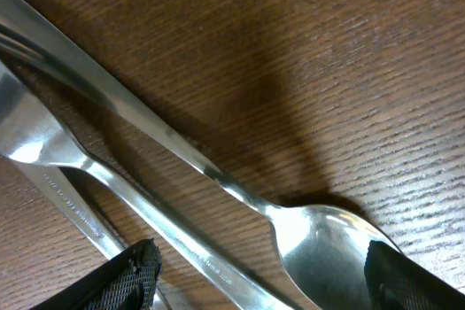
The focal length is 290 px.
Q: What distance lies between the knife located at <47, 177> and the tips of the gripper?
A. 0.06 m
B. 0.09 m
A: B
Q: Which way and how far, horizontally and vertically, to line the fingers up with the metal utensil handle located at <250, 297>?
A. left 0.00 m; up 0.04 m
B. left 0.00 m; down 0.04 m
A: B
Q: How far does the camera sit from the metal utensil handle located at <250, 297>?
A. 0.52 m
B. 0.26 m
C. 0.07 m
D. 0.13 m
A: D
